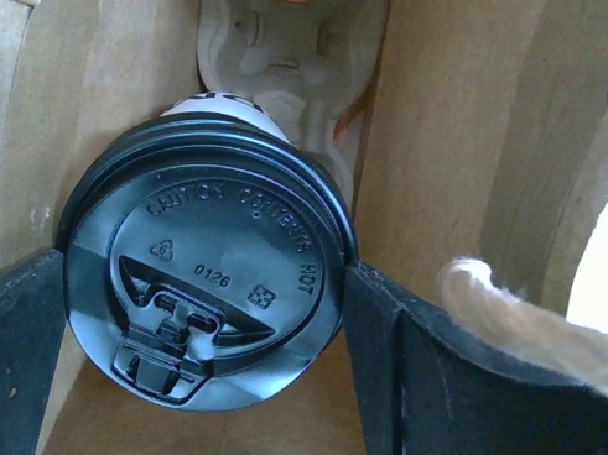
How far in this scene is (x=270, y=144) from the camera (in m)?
0.132

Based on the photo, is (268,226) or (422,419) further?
(268,226)

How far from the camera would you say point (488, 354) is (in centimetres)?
8.5

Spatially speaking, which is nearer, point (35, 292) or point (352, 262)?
point (35, 292)

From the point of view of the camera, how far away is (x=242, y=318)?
14.4 centimetres

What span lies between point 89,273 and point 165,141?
0.134ft

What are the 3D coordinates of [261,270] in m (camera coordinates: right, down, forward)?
(-0.011, 0.011, 0.140)

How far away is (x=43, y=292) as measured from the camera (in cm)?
12.0

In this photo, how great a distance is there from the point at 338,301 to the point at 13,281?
0.080 meters

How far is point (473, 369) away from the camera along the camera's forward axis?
2.95 inches

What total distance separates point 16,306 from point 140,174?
0.138 feet

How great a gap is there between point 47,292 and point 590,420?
0.112m

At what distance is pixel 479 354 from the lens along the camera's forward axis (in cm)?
8.4

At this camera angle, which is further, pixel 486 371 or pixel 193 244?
pixel 193 244

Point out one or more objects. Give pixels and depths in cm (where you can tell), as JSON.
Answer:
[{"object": "takeout coffee", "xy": [201, 235], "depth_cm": 13.5}, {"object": "pulp cup carrier", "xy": [290, 6]}]

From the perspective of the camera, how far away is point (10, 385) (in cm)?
10.1

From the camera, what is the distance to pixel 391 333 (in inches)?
4.08

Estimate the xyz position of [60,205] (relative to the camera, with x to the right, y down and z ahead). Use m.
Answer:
(-0.068, -0.006, 0.141)
